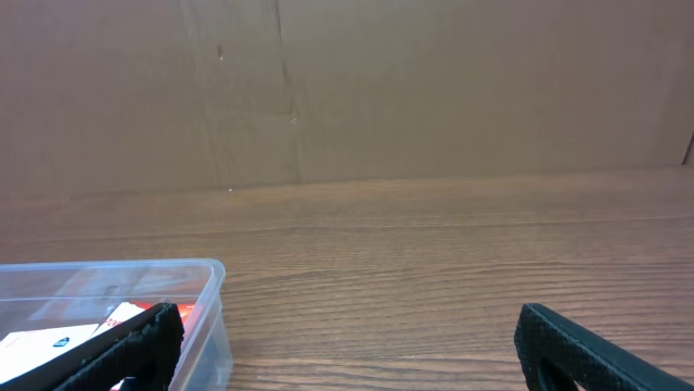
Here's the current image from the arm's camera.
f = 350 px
Determine whether point x=682, y=241 is positioned farther from the camera than point x=180, y=265.

Yes.

How far into the scene is point x=395, y=134, counting from the camera? Answer in metres.

It's about 0.598 meters away.

Compute the depth of point x=478, y=246 in camera coordinates. Answer in metres.

0.435 meters.

please estimate depth for point x=639, y=164
Answer in metres.

It's about 0.607 meters away.

